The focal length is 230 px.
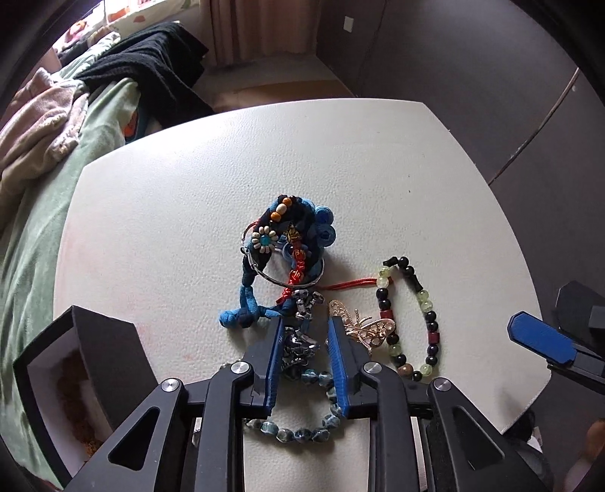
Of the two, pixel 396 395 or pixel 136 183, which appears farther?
pixel 136 183

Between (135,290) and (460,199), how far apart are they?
0.878 ft

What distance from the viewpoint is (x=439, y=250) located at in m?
0.151

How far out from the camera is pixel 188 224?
0.479ft

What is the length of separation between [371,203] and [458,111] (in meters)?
0.607

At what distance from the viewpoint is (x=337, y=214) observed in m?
0.156

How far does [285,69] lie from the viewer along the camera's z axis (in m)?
0.997

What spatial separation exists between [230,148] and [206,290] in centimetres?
12.0

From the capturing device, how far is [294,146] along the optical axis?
6.92 inches

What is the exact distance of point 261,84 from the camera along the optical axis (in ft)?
3.017

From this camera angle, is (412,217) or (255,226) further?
(412,217)

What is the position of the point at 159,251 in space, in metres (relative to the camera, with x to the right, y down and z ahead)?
(-0.100, -0.008, 0.138)

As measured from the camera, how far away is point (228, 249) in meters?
0.142

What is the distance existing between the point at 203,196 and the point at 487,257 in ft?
0.757

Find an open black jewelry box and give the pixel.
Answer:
(76, 363)

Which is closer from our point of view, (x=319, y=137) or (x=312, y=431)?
(x=312, y=431)

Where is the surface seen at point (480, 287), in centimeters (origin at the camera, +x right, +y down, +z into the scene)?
(13.7, 1.9, 14.2)

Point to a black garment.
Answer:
[151, 68]

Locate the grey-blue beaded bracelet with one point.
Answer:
(303, 432)

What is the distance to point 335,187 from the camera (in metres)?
0.163

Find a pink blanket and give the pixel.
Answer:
(42, 121)

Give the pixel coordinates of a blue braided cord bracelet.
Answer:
(286, 245)

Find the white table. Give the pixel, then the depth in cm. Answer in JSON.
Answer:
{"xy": [378, 159], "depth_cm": 17.7}
